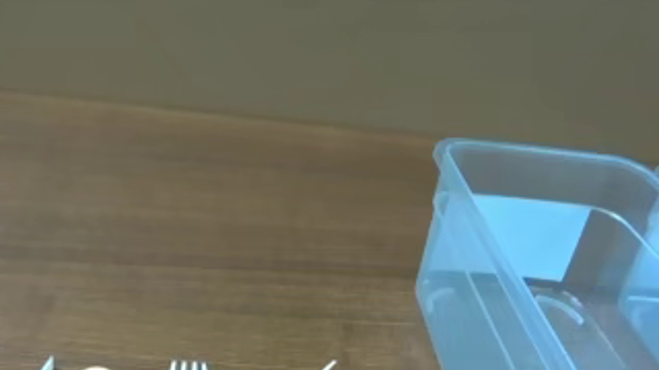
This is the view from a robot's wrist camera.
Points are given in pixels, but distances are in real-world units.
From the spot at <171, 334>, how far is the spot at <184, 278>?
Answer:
5.0 centimeters
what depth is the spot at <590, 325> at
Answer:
43.0 centimeters
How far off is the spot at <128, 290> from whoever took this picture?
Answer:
37.7 centimeters
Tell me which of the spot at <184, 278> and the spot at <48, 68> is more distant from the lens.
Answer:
The spot at <48, 68>
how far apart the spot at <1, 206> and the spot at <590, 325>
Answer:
38.8 centimeters
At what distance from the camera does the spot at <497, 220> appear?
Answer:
42.1 centimeters
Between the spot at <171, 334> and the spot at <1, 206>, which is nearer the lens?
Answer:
The spot at <171, 334>
